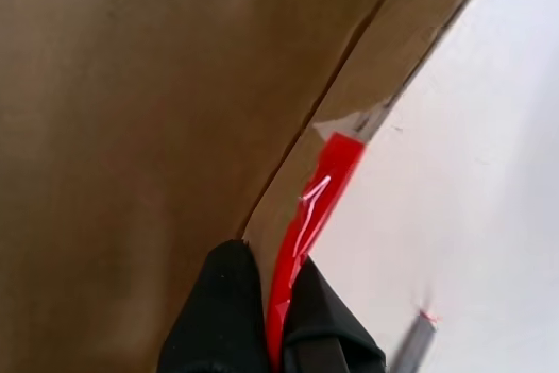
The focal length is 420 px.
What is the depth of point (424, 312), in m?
0.189
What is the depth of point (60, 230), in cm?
12.5
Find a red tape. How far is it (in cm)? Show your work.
Position in the image: (323, 187)
Opposite edges: (266, 337), (347, 135)
Span in the image = sqrt((347 - 266)^2 + (337 - 135)^2) = 218 px
True span: about 3.3 cm
Distance = focal length * true span / span in the image = 420 * 3.3 / 218 = 6.4 cm
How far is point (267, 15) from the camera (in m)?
0.123
